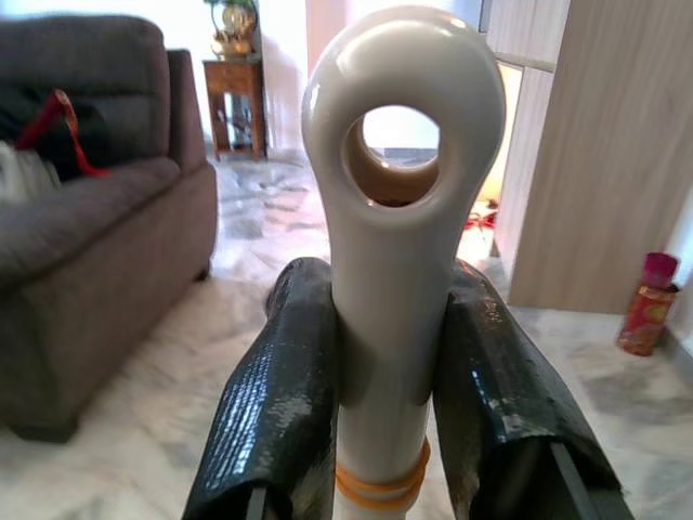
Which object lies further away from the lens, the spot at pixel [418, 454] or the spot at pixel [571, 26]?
The spot at pixel [571, 26]
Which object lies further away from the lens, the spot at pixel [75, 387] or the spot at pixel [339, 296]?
The spot at pixel [75, 387]
